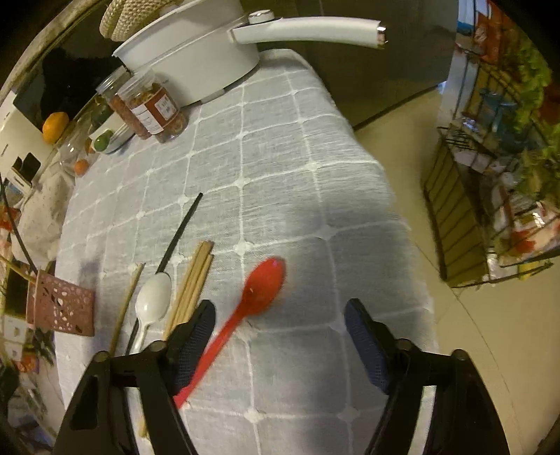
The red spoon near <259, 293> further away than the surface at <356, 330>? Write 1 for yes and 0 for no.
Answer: 1
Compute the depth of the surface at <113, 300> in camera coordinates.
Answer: 7.7 in
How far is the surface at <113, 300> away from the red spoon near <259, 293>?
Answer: 7.6 in
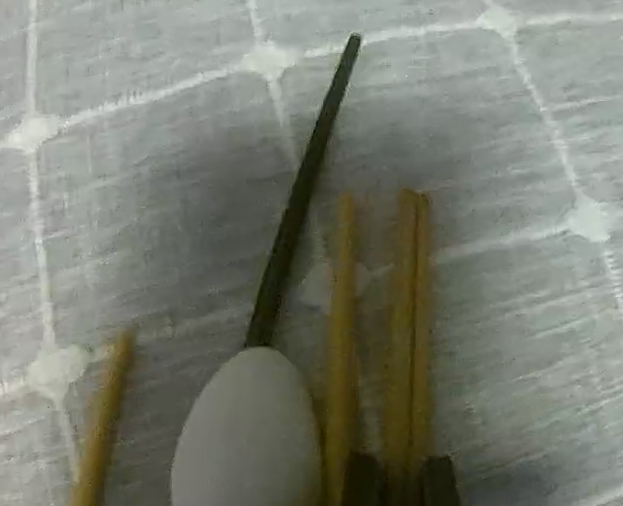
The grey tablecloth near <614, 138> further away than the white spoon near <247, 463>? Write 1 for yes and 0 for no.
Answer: 1
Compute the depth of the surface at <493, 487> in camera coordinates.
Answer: 4.7 in
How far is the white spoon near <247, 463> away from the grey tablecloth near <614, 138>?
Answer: 5.2 in
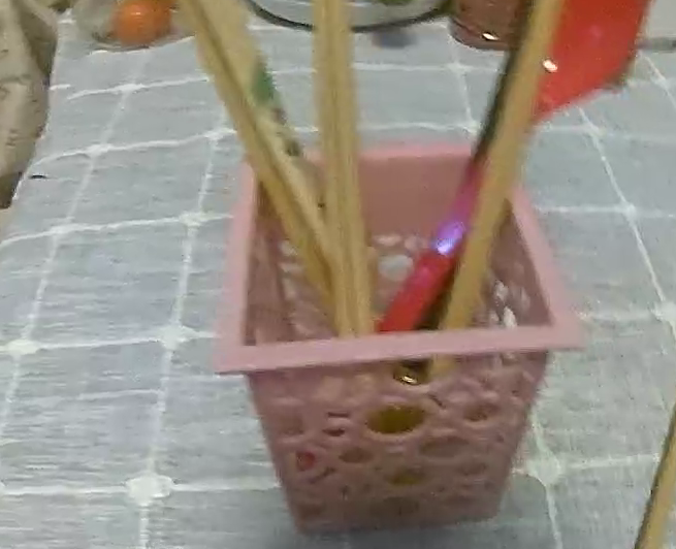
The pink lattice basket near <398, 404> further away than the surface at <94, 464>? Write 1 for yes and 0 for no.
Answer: 0
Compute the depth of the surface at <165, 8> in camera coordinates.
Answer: 17.4 in
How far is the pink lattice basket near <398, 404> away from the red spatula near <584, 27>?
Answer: 4.2 in
